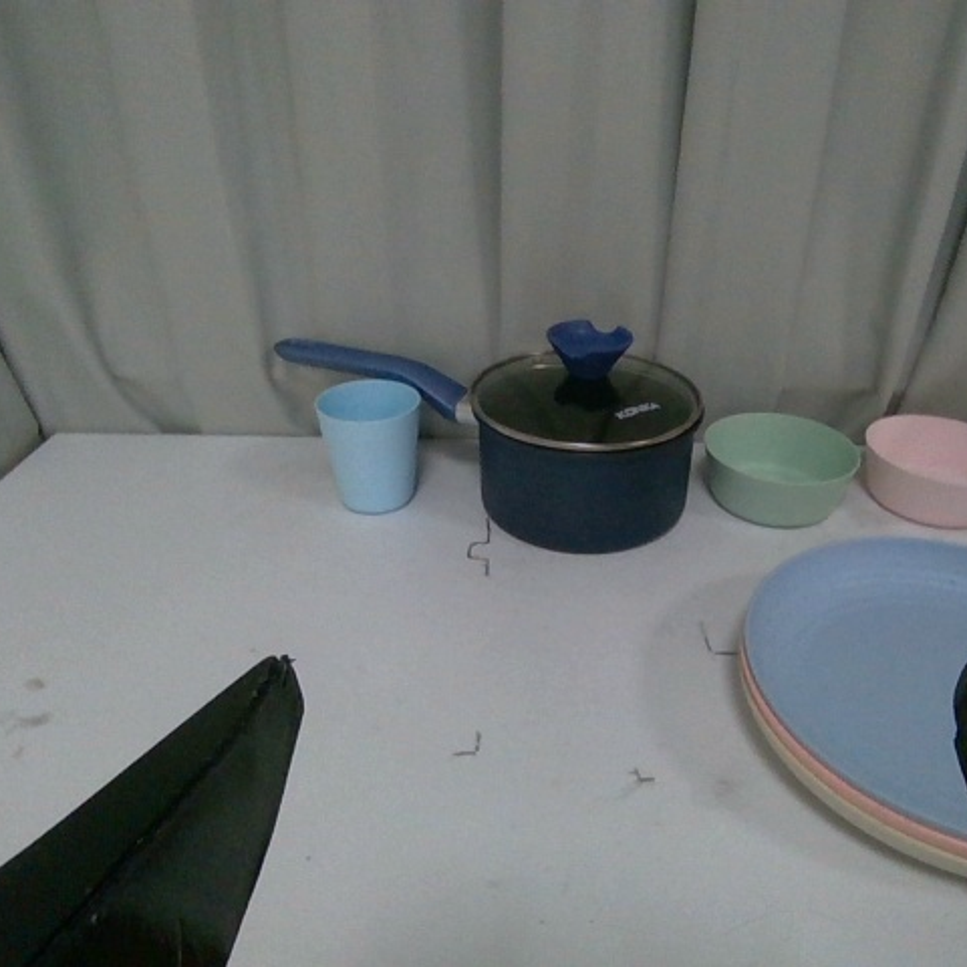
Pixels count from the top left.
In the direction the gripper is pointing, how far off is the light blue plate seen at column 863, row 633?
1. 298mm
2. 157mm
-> 1
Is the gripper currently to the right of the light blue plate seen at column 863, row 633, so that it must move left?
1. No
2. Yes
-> 1
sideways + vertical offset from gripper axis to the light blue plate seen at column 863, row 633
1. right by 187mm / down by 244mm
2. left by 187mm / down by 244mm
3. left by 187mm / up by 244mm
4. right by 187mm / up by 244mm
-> 1
